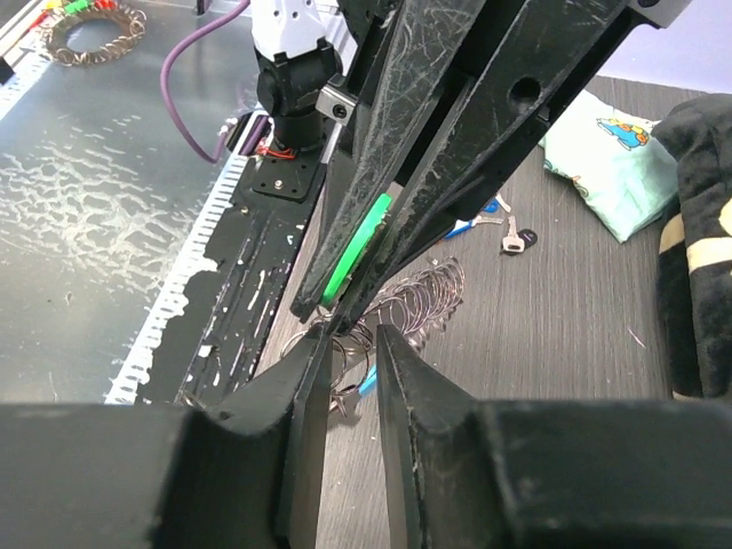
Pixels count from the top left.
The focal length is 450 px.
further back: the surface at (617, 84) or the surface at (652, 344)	the surface at (617, 84)
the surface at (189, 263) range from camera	0.505 m
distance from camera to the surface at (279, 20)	0.423 m
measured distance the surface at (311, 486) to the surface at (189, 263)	0.447 m
